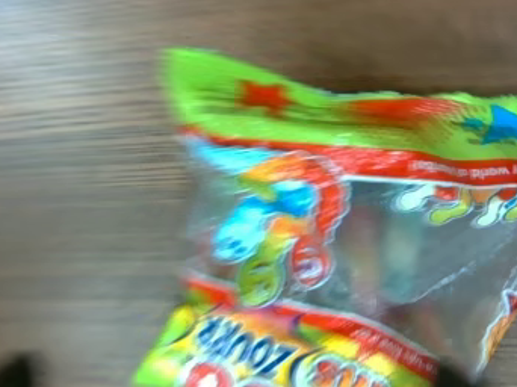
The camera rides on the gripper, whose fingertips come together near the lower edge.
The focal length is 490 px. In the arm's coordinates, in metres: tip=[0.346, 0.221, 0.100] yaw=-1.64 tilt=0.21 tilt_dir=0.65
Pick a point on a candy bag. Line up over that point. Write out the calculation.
Candy bag: at (319, 247)
Spot straight below the gripper: (263, 235)
Error right in the image ≈ 0.020 m
Error up in the image ≈ -0.005 m
Image right, in the arm's axes = (cos(yaw), sin(yaw)) = (cos(-1.64), sin(-1.64)) = (-0.069, -0.998)
Image up, in the arm's axes = (-sin(yaw), cos(yaw)) = (0.998, -0.069)
Move = error right · image right + error up · image up = 0.020 · (-0.069, -0.998) + (-0.005) · (0.998, -0.069) = (-0.006, -0.020) m
New position = tip + move = (0.346, 0.221) + (-0.006, -0.020) = (0.340, 0.201) m
Length of the move = √((-0.006)² + (-0.020)²) = 0.021 m
Lined up before moving (within 0.02 m)? 0.021 ≥ 0.02, so no
